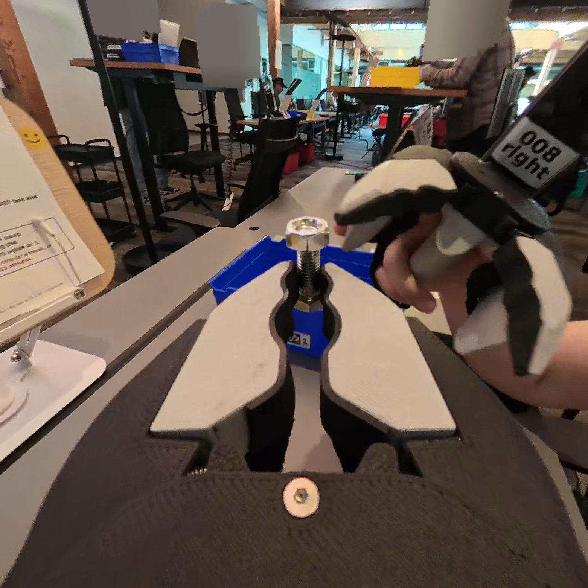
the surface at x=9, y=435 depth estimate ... 36.9 centimetres.
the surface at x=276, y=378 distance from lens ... 7.6 centimetres.
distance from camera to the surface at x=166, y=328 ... 53.6 centimetres.
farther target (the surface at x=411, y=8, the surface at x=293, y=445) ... The surface at x=411, y=8.
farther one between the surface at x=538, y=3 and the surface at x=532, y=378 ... The surface at x=538, y=3.
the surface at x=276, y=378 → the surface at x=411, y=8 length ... 694.1 centimetres.
